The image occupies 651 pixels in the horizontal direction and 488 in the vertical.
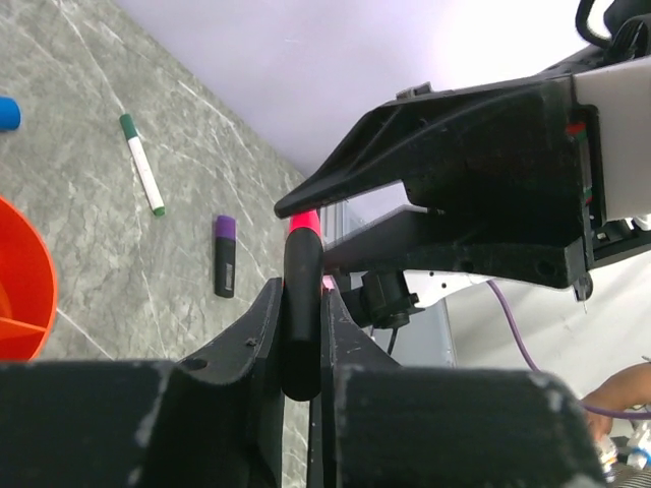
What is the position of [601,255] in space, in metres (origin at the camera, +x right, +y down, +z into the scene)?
(0.296, 0.010, 0.420)

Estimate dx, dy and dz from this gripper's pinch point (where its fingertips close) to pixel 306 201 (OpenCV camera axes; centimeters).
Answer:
(-0.2, -3.8, 2.9)

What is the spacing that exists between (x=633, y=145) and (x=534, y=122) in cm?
3.9

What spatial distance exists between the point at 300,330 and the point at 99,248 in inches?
13.46

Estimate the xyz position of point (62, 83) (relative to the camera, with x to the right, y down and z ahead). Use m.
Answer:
(-0.270, -0.168, 0.406)

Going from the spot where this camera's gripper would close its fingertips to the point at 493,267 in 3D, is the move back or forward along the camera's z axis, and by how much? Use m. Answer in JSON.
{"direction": "forward", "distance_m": 0.022}

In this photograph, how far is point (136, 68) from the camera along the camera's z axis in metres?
0.50

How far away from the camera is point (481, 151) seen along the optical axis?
149mm

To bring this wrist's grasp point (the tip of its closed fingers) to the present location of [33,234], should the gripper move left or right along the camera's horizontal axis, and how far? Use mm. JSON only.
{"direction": "left", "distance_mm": 170}

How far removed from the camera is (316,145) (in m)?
0.73

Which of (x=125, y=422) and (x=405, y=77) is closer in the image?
(x=125, y=422)

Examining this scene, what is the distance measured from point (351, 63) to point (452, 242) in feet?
1.71

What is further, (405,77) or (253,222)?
(405,77)

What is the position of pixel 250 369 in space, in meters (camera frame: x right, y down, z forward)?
(-0.013, 0.022, 0.071)

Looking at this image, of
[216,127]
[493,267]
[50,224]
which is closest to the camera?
[493,267]

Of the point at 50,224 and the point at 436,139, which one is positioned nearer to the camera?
the point at 436,139

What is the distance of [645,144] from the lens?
0.14 m

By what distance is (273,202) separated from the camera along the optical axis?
632 mm

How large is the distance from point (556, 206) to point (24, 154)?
0.41 m

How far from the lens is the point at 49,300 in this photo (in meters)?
0.23

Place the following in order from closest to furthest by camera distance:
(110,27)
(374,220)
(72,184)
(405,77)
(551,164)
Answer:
(551,164) → (72,184) → (110,27) → (405,77) → (374,220)

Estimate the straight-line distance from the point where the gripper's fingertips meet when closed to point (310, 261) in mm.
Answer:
12

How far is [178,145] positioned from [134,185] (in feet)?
0.34

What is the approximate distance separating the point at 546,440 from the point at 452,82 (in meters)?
0.70

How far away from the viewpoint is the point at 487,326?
1429 mm

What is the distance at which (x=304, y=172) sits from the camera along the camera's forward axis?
30.46 inches

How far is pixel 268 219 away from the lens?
60.5cm
